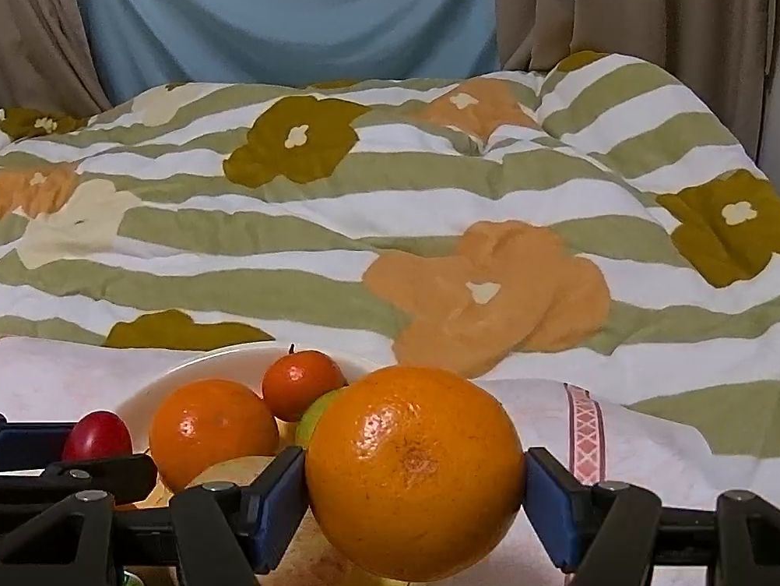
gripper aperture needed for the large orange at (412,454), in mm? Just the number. 50
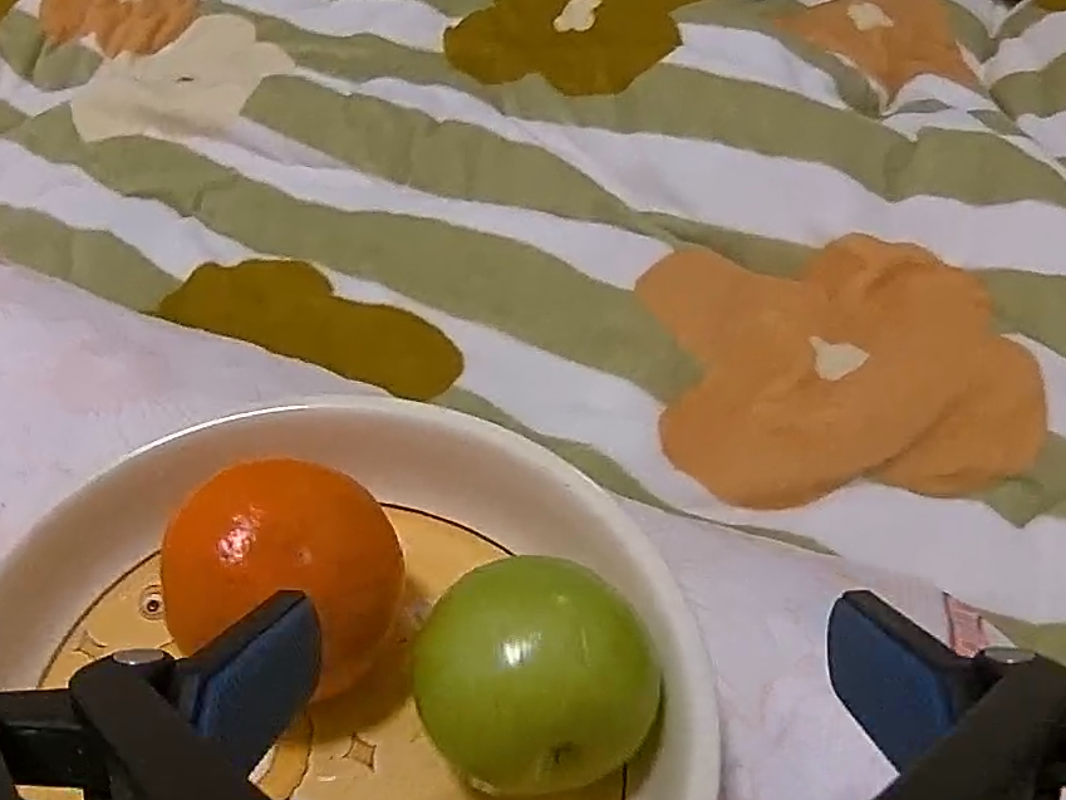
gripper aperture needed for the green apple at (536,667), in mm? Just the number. 53
